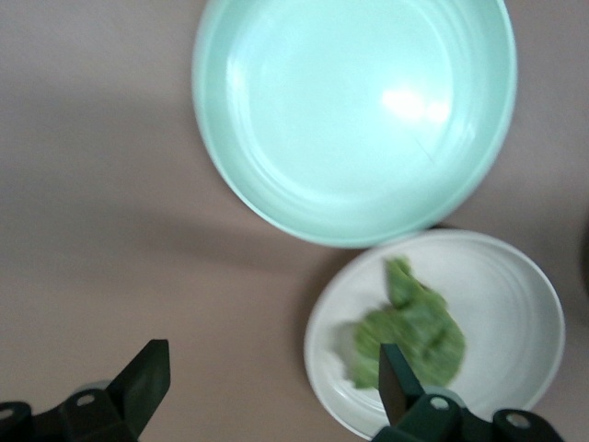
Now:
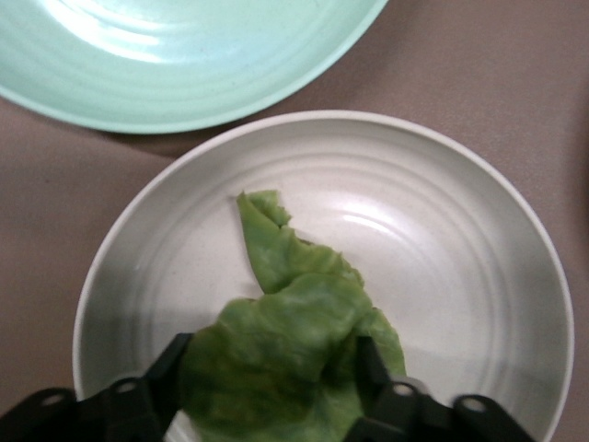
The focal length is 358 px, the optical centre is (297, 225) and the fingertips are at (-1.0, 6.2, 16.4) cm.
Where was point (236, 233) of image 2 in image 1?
[382, 275]
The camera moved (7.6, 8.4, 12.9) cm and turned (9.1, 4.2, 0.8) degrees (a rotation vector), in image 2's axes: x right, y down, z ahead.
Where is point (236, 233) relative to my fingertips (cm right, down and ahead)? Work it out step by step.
Match in image 1: (382, 275)
Lens distortion: small
Corrected for the turn = (382, 275) rotated by (-9.1, -4.2, -0.8) degrees = (358, 333)
Disparity in x = 358 - 236 = 122 px
Pixels from centre = 358 - 297 = 61 px
Depth = (focal length × move right - pixels from centre × move ahead) / disparity = (358 × 7.6 - 61 × 12.9) / 122 = (2720.8 - 786.9) / 122 = 1933.9 / 122 = 15.9 cm
Right of the camera = (x - centre x) × depth / focal length = (236 - 297) × 15.9 / 358 = -2.7 cm
Down from the camera = (y - centre y) × depth / focal length = (233 - 225) × 15.9 / 358 = 0.4 cm
From the fingertips = (right, down, depth) - fingertips = (-2.7, 0.4, 15.9) - (-1.0, 6.2, 16.4) = (-1.7, -5.8, -0.5) cm
Is that point where the fingertips would close? no
